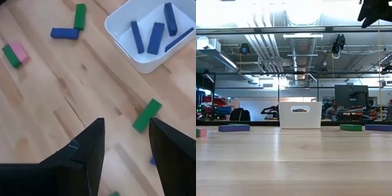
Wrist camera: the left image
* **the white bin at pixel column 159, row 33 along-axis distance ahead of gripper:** 33.9cm
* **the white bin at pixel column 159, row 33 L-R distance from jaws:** 9.4cm to the right
